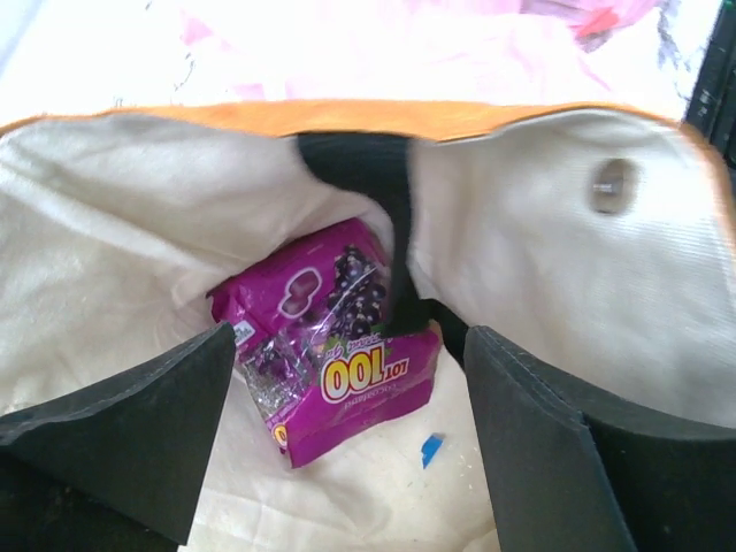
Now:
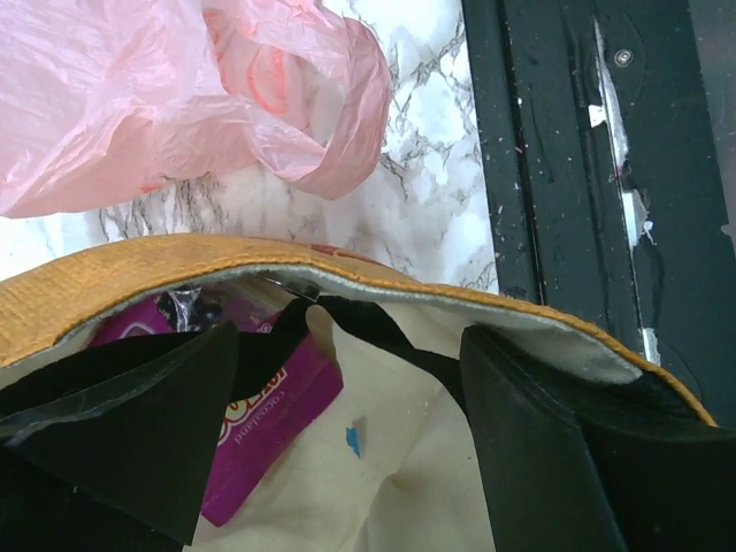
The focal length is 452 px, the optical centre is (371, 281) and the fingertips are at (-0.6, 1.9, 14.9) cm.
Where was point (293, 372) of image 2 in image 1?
[410, 373]
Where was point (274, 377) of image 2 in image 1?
[397, 369]
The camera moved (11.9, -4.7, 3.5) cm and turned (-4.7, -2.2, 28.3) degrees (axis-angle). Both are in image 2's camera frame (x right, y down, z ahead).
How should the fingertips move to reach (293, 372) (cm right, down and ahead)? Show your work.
In image 1: (410, 373)
Lens distortion: small
With the camera's turn undone = (410, 373) rotated by (4.7, 2.2, -28.3) degrees = (456, 303)
Shift in x = 456 − 293 = 163 px
Pixels from centre = 456 − 371 = 85 px
Depth = (focal length × move right − pixels from centre × move ahead) / shift = (452 × 11.9 − 85 × 3.5) / 163 = (5378.8 − 297.5) / 163 = 5081.3 / 163 = 31.2 cm
Right of the camera = (x − centre x) × depth / focal length = (293 − 371) × 31.2 / 452 = -5.4 cm
Down from the camera = (y − centre y) × depth / focal length = (372 − 281) × 31.2 / 452 = 6.3 cm
From the fingertips = (right, down, depth) − fingertips = (-5.4, 6.3, 31.2) − (-0.6, 1.9, 14.9) = (-4.8, 4.4, 16.3) cm
Between the fingers? no
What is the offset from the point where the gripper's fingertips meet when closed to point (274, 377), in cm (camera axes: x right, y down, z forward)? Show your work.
In image 1: (397, 369)
Lens distortion: small
With the camera's turn undone = (397, 369) rotated by (4.7, 2.2, -28.3) degrees = (443, 306)
Shift in x = 443 − 274 = 169 px
Pixels from centre = 443 − 371 = 72 px
Depth = (focal length × move right − pixels from centre × move ahead) / shift = (452 × 11.9 − 72 × 3.5) / 169 = (5378.8 − 252) / 169 = 5126.8 / 169 = 30.3 cm
Right of the camera = (x − centre x) × depth / focal length = (274 − 371) × 30.3 / 452 = -6.5 cm
Down from the camera = (y − centre y) × depth / focal length = (377 − 281) × 30.3 / 452 = 6.4 cm
From the fingertips = (right, down, depth) − fingertips = (-6.5, 6.4, 30.3) − (-0.6, 1.9, 14.9) = (-5.9, 4.5, 15.4) cm
Between the fingers? no
